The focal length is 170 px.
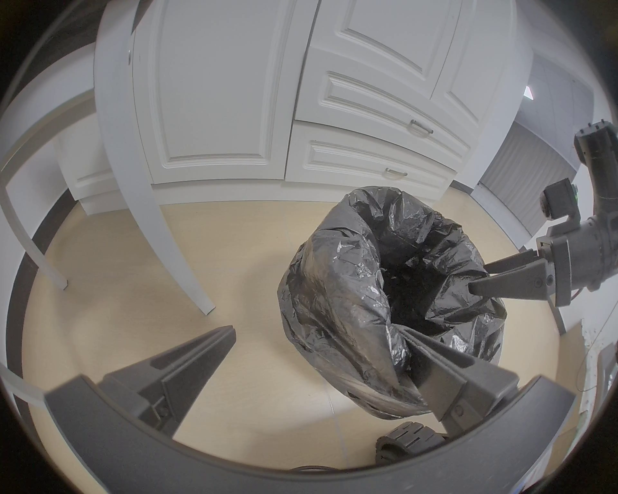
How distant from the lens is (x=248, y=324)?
0.286 meters

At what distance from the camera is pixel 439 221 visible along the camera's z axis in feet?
0.636

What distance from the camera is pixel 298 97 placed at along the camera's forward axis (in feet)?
1.004

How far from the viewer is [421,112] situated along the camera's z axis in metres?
0.357

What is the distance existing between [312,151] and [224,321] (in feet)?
1.539

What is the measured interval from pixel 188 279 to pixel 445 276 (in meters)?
0.328

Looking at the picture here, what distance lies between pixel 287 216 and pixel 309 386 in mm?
436

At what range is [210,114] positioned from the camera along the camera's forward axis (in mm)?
291

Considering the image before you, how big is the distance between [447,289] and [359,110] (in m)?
0.454

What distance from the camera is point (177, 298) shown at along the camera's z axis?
0.918ft

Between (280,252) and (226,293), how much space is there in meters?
0.163

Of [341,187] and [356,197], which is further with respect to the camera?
[341,187]

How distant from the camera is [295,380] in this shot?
23.8cm

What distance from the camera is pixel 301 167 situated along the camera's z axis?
46.5 cm

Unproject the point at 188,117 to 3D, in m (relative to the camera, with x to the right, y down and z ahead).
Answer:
(-0.281, -0.306, 0.275)

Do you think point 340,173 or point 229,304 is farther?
point 340,173

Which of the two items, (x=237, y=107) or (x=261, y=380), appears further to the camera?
(x=237, y=107)

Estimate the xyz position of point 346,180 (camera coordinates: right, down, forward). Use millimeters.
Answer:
(132, -228, 534)

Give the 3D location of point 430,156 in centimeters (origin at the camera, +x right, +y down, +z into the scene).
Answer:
(46.2, -34.4, 48.9)

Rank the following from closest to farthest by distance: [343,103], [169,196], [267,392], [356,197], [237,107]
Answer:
[356,197], [267,392], [237,107], [343,103], [169,196]

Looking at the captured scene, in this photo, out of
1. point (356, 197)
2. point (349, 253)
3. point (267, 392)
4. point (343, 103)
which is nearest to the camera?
point (349, 253)

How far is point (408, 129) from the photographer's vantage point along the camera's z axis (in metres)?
0.403

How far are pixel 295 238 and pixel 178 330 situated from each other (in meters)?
0.349
